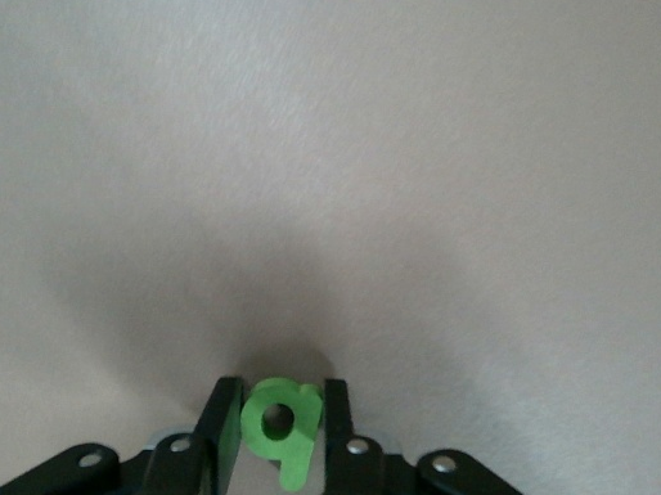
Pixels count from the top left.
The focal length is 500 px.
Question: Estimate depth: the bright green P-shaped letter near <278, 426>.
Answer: Approx. 15.4 centimeters

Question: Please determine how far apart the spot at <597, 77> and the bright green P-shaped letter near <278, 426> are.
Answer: Approx. 14.6 centimeters

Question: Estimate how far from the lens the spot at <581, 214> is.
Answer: Approx. 15.9 centimeters

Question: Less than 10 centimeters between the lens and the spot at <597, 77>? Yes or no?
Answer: No

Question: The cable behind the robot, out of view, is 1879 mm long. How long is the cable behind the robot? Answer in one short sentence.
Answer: The cable behind the robot is 1879 mm long.

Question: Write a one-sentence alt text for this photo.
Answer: A black two-fingered gripper holds a green letter-shaped piece above a plain, pale surface.

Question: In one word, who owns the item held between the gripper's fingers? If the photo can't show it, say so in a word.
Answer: Unknown

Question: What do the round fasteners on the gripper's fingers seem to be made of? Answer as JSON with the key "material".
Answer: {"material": "metal"}

